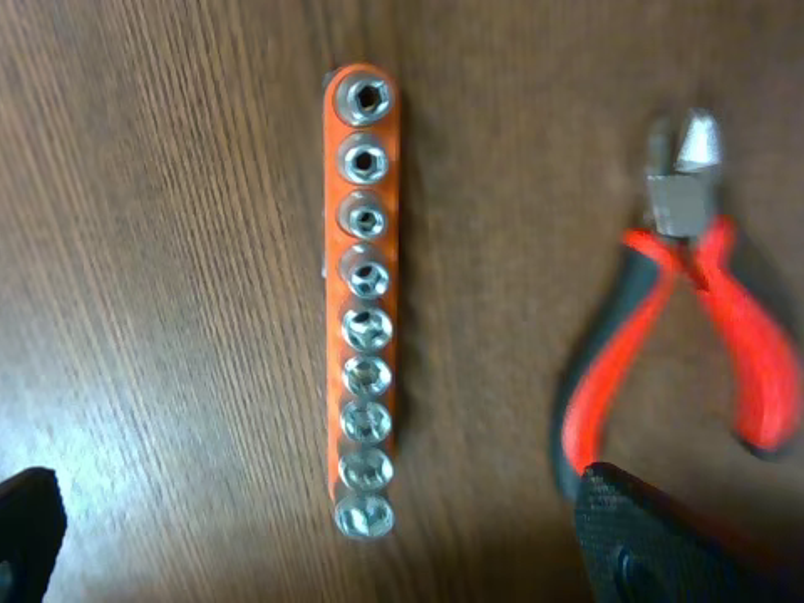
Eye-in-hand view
how far left-right is the pliers relative to the hand
Measure in inches. Answer in JSON. Count right as positive. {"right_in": 4}
wrist cam says up or down from the gripper's centerline for the pliers? Answer in JSON. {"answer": "up"}
My hand camera: how far up or down to the orange socket rail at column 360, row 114 from my aim? Measure in inches. Answer in JSON. Count up as positive. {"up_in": 2}
Report the depth value at the pliers. Measure in inches. Answer in JSON. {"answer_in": 6}
How much does the wrist need to advance for the fingertips to be even with the orange socket rail? Measure in inches. Answer in JSON. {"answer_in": 2}
